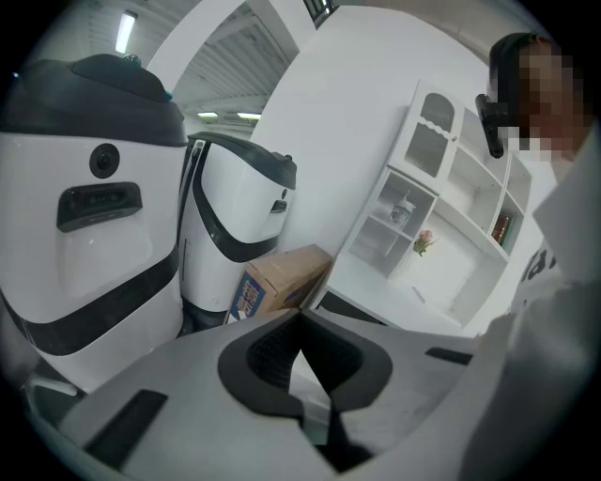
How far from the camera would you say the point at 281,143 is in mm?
996

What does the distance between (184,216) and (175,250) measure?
21.6 cm

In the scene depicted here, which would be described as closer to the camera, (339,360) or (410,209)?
(339,360)

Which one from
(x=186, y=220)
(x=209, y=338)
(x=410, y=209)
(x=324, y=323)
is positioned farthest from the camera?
(x=410, y=209)

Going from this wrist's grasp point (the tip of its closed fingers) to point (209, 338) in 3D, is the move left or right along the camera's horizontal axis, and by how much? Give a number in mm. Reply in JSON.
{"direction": "left", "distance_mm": 57}

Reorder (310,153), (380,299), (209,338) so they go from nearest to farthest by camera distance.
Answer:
(209,338) → (380,299) → (310,153)

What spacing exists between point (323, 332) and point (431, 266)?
1100 millimetres

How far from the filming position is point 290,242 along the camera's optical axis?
1.080m

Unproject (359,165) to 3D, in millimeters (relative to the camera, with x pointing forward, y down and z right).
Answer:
(815, -484, 384)

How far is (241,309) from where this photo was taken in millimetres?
489

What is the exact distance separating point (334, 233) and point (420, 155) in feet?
2.192

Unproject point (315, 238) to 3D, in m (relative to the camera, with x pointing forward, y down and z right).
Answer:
(0.998, -0.017, 0.115)

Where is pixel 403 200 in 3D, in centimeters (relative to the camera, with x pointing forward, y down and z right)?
(60.8, -20.2, 52.1)

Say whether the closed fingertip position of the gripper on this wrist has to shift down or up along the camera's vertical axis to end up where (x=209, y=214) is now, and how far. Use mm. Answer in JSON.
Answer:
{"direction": "up", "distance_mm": 155}

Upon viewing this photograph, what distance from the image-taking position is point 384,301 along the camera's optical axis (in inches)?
17.90

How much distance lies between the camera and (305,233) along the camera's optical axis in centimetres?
102.4

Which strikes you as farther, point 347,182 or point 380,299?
point 347,182

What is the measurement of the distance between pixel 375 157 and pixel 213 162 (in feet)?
2.948

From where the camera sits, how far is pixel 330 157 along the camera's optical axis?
2.878 ft

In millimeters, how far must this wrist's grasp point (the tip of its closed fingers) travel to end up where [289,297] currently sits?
461

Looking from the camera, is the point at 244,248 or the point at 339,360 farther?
the point at 244,248

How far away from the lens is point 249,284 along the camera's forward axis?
1.473 ft

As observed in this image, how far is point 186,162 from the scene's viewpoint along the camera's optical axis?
469 mm

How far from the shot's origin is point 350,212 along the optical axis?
0.884 meters

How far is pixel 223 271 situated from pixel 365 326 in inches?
24.85

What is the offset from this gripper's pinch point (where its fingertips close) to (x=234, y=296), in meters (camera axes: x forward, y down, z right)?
(0.386, 0.161, -0.259)

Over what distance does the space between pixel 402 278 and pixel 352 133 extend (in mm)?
1035
